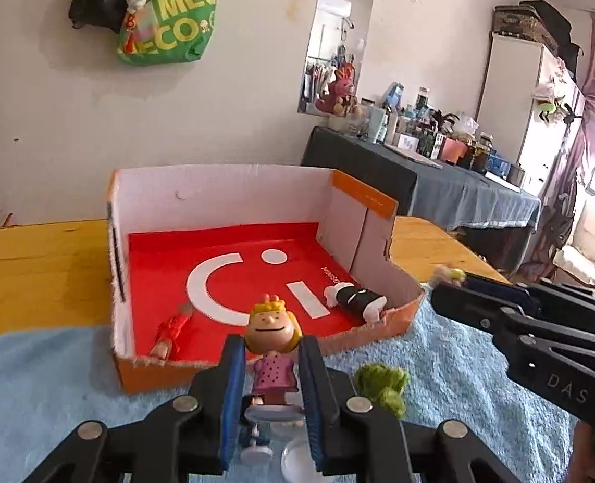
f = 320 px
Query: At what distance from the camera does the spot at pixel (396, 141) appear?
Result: 129.7 cm.
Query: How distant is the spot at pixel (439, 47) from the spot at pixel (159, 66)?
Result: 145.2 cm.
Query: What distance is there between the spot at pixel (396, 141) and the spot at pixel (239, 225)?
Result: 110.3 cm.
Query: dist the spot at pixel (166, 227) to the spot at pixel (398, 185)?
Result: 83.4 cm.
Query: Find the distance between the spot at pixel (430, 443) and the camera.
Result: 6.4 cm.
